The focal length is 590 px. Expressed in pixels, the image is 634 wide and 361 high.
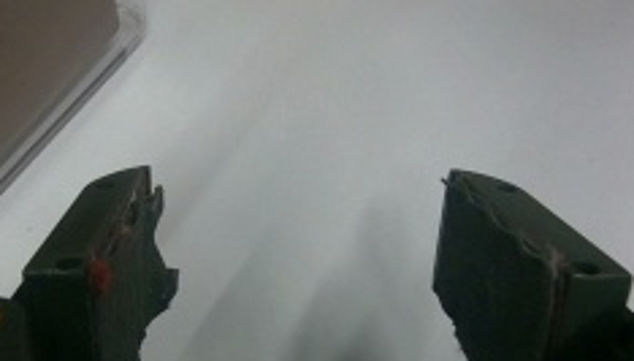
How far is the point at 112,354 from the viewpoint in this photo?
0.240 ft

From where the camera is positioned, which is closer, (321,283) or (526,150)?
(321,283)

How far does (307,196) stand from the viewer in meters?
0.143

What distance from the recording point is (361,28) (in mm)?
176

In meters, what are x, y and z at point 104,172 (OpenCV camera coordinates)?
(-0.052, -0.002, 0.138)

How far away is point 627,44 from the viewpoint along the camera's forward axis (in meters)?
0.187

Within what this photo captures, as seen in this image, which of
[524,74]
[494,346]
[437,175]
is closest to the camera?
[494,346]

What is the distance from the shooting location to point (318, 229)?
0.139 metres

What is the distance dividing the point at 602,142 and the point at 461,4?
5.8 centimetres

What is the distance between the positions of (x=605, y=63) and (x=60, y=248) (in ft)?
0.539

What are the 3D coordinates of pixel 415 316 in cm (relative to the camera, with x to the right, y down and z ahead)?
(2.1, 3.0, 13.1)

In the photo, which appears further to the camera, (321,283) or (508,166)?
(508,166)

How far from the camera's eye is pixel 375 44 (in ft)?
0.569

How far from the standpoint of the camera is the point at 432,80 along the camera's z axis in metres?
0.169

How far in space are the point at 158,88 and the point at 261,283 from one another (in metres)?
0.062

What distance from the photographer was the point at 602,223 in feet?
0.497

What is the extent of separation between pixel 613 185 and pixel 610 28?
0.058 m

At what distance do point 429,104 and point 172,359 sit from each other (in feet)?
0.311

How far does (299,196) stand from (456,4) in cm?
8.6

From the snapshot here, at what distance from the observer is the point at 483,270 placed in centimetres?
8.8

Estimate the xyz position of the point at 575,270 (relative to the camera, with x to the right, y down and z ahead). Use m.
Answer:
(0.030, 0.011, 0.072)

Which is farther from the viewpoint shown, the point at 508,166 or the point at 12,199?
the point at 508,166

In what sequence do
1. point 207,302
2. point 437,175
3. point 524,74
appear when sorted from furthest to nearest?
point 524,74
point 437,175
point 207,302
